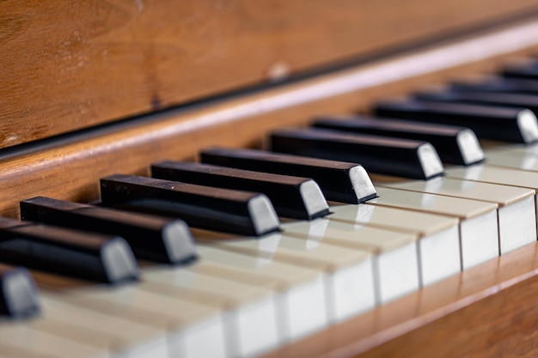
Estimate the distance from the camera to the black key at (x=193, y=203). Measure in centimeters. Roughly is fine. Say it as you would aloud. -> fifty-seven centimetres
